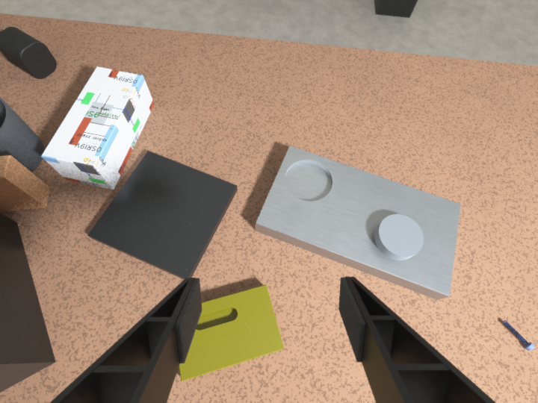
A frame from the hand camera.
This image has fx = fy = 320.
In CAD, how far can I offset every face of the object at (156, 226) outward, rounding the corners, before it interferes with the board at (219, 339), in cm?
2
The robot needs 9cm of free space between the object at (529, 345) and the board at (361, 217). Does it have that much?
Nope
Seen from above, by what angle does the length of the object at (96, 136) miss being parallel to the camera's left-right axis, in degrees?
79
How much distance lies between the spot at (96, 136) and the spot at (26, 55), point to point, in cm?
13
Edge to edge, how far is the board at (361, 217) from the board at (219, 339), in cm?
4
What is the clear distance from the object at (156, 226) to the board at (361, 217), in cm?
3
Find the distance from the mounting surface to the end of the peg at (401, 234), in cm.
1
